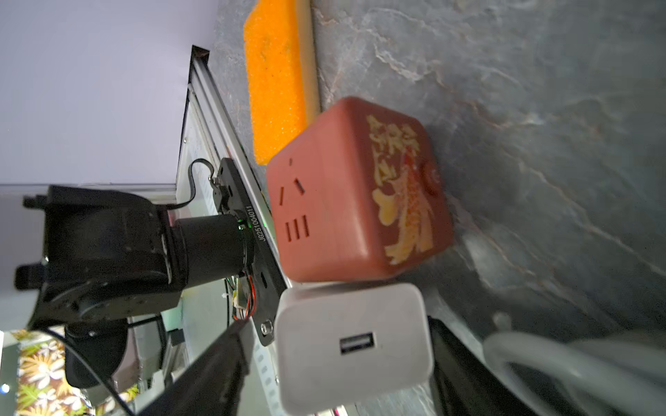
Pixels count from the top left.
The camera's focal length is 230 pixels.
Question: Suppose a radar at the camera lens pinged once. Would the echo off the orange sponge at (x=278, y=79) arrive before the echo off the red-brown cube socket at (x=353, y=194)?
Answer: no

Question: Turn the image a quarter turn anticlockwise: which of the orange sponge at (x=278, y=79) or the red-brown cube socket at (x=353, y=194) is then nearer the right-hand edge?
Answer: the red-brown cube socket

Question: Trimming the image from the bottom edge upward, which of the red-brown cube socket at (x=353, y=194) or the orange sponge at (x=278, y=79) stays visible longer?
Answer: the orange sponge

